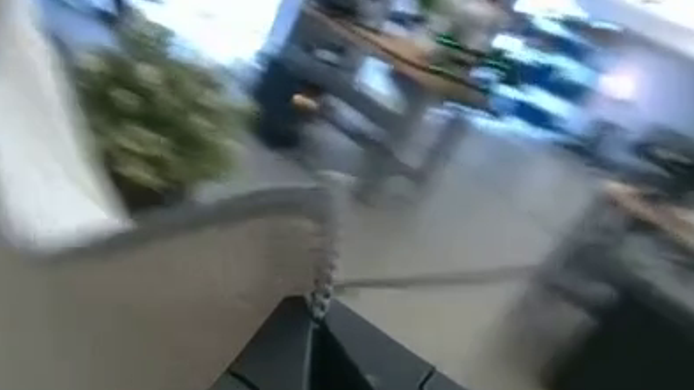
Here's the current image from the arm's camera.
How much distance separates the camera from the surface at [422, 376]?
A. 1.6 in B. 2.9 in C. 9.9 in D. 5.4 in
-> B
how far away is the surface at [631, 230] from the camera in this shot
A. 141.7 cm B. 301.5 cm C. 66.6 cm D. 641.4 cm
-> B
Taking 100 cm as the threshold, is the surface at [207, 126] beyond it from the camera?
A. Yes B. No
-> B
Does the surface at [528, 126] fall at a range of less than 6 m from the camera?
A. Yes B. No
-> A
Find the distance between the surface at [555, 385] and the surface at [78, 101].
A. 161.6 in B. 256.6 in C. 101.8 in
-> C
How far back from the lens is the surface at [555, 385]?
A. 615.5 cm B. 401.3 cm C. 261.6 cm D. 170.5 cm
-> C
